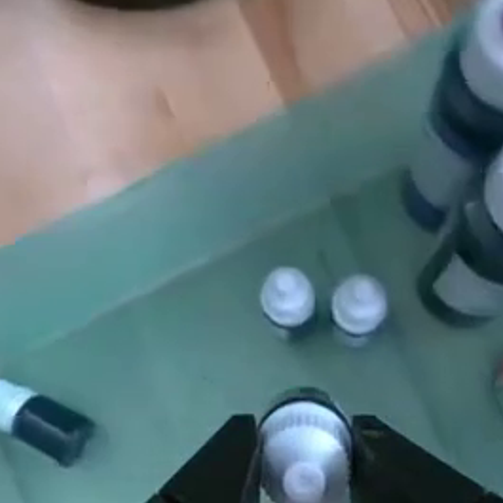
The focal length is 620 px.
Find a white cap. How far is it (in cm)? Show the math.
Position in the image: (359, 297)
Edge pixels: (359, 274), (359, 335)
Size in pixels = 335 - 274 = 61 px
Actual size ~ 2.0 cm
Distance = focal length * actual size / size in pixels = 620 * 2.0 / 61 = 20.3 cm
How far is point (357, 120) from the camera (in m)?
0.247
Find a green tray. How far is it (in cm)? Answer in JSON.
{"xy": [107, 312], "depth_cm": 24.2}
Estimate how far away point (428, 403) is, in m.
0.223
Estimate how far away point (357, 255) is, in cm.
23.6
